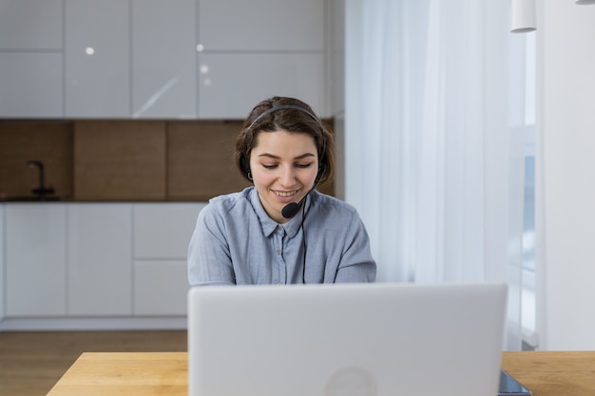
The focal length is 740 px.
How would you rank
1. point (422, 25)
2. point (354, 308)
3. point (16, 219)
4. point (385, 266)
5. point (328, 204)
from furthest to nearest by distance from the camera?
point (16, 219)
point (385, 266)
point (422, 25)
point (328, 204)
point (354, 308)

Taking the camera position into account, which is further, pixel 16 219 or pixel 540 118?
pixel 16 219

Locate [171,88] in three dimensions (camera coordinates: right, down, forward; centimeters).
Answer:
(-89, -77, 521)

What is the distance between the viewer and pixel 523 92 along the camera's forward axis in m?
2.24

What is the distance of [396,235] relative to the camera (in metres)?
3.58

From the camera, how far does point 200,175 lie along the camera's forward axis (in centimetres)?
560

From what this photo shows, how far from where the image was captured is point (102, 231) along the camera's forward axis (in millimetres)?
5066

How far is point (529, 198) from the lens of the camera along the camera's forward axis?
7.98ft

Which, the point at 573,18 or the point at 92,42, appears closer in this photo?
the point at 573,18

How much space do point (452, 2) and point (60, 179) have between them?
373 centimetres

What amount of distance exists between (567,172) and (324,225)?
0.75 meters

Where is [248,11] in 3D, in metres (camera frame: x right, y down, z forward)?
(-0.35, -1.31, 5.21)

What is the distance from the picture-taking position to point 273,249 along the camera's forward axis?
6.16 ft

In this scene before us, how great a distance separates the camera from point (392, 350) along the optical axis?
3.29 feet

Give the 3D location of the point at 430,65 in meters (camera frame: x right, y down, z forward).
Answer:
(0.55, -0.55, 3.07)

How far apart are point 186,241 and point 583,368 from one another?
394 cm

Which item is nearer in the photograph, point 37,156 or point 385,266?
point 385,266

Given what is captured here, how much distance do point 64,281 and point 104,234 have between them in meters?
0.42

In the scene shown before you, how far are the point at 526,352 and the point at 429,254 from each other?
149cm

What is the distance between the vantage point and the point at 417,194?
3170 mm

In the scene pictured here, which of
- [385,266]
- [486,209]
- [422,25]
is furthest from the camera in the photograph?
[385,266]

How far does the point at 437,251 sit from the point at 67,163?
3.53m

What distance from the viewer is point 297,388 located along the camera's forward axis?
100 centimetres
